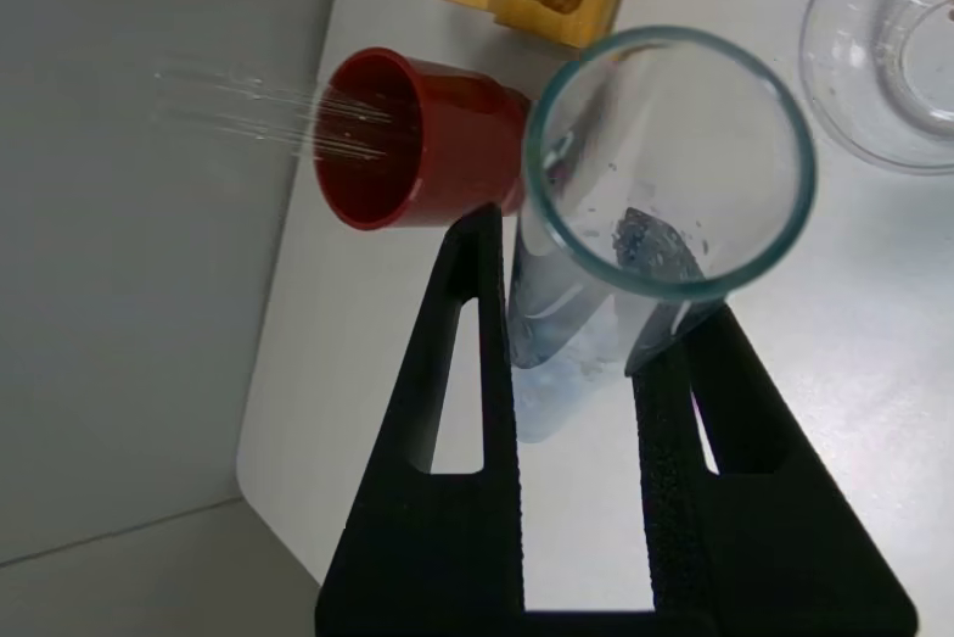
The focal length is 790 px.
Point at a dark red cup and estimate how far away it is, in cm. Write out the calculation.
Pixel: (422, 188)
Edge pixels: (414, 224), (425, 63)
Span in pixels = sqrt((425 - 414)**2 + (224 - 63)**2) = 161 px
True span ~ 7.1 cm
Depth = focal length * true span / span in pixels = 790 * 7.1 / 161 = 34.8 cm
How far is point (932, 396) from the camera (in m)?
0.29
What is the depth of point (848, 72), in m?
0.30
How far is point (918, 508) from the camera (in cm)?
29.2
